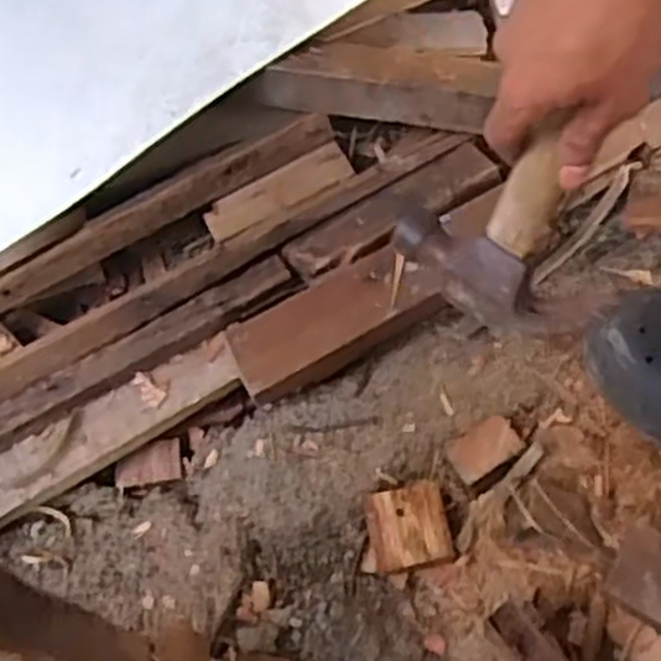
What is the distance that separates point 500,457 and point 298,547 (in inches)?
7.09

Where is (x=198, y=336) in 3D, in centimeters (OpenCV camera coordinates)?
(-11.2, 0.3, 77.6)

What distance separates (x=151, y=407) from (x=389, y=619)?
25.9cm

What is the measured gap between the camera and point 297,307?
76.2 centimetres

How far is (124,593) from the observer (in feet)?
2.429

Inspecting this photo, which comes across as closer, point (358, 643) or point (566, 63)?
point (566, 63)

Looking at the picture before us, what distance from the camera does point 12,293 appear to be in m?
0.795

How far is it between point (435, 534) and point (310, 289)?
231mm

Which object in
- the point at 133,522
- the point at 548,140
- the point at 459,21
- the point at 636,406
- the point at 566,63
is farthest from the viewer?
the point at 459,21

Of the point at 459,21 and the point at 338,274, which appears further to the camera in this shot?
the point at 459,21

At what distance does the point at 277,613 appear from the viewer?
2.390 feet

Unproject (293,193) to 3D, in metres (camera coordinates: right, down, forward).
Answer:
(-0.033, -0.128, 0.828)

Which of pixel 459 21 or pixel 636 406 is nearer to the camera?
pixel 636 406

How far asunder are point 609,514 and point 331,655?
242 mm

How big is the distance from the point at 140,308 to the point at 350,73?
0.906 ft

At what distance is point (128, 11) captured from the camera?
803 millimetres

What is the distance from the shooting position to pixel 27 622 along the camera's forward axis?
444 millimetres

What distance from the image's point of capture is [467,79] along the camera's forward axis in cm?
77.8

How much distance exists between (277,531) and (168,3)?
18.80 inches

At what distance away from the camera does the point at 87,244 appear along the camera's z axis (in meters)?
0.798

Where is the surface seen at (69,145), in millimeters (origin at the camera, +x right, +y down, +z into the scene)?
(-227, -163, 785)

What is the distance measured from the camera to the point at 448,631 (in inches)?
27.80

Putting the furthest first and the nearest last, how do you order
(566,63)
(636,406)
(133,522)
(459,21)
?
1. (459,21)
2. (133,522)
3. (636,406)
4. (566,63)
